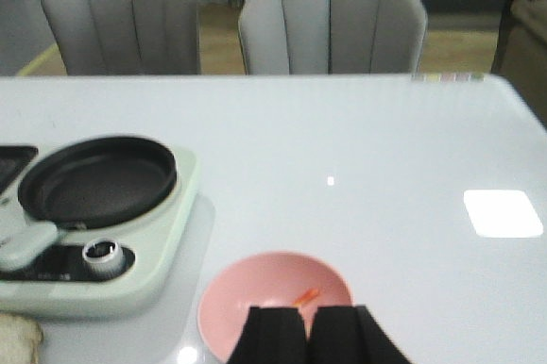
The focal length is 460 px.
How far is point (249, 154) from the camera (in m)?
0.685
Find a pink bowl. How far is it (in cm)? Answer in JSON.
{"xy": [276, 278], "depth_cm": 45.4}
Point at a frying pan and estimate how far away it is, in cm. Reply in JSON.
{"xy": [99, 183], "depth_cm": 54.1}
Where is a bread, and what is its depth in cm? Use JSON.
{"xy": [20, 332], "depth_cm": 41.3}
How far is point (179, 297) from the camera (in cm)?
48.3
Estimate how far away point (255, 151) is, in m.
0.691
